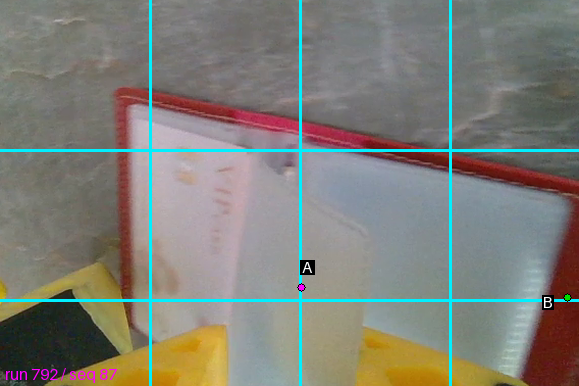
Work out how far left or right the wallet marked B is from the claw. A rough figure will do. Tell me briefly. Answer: Roughly 6 centimetres right.
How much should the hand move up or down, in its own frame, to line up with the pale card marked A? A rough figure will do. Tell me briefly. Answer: 1 centimetre up relative to the gripper axis.
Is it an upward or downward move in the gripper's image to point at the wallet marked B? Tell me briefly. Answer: Up, in the image.
